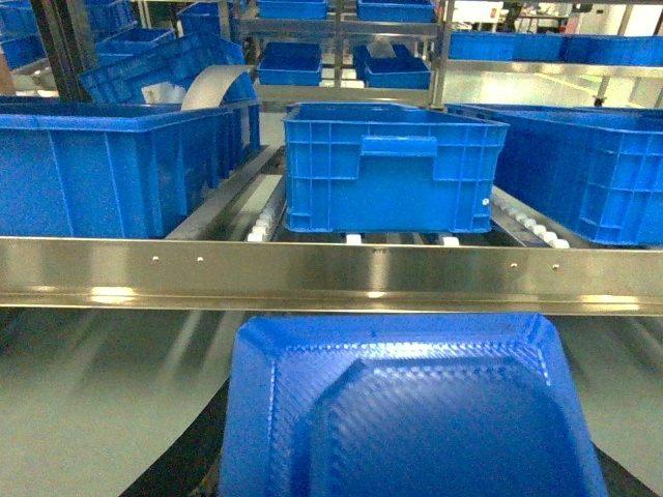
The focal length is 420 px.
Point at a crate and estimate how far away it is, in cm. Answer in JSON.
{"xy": [374, 168], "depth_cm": 58.5}
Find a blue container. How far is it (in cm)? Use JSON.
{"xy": [454, 404], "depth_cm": 6.8}
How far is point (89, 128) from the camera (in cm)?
46.8
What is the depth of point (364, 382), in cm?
7.1
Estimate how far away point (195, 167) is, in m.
0.706
